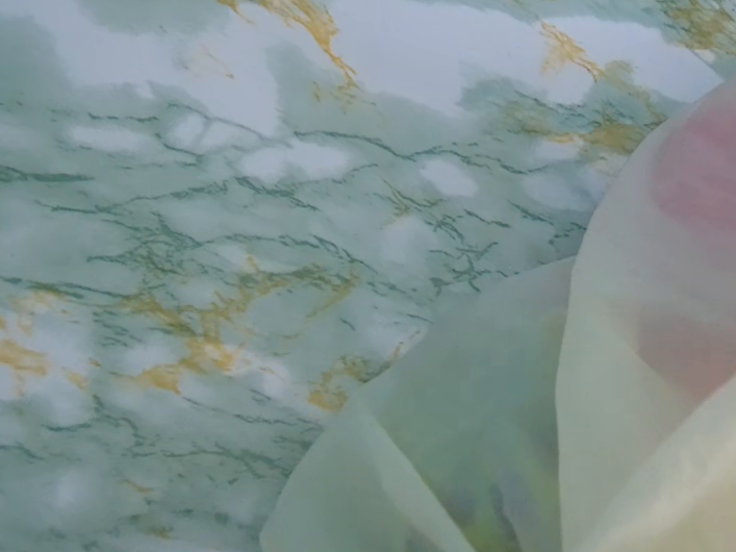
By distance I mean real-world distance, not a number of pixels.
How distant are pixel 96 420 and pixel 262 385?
0.037 meters

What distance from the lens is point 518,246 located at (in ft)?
0.748

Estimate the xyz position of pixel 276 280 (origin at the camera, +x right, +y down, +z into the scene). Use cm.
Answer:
(-2.2, 0.2, 21.2)

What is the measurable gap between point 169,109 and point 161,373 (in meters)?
0.073

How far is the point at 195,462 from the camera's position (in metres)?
0.189

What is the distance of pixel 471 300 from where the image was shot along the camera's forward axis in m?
0.218

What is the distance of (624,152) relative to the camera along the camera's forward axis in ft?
0.825

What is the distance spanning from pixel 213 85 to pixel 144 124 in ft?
0.074

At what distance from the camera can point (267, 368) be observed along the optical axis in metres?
0.201

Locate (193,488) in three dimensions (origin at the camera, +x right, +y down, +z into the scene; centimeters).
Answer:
(-3.9, 4.9, 18.6)

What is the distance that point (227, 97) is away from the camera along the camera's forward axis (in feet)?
0.769

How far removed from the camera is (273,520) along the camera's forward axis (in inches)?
7.27

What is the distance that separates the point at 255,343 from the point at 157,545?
5.2 centimetres

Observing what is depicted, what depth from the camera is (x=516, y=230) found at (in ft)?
0.756

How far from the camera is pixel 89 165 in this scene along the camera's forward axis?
0.719ft

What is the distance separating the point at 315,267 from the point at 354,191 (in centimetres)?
2.7

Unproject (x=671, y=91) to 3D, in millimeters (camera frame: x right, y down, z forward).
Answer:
(122, -71, 269)

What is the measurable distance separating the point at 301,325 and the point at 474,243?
5.9cm
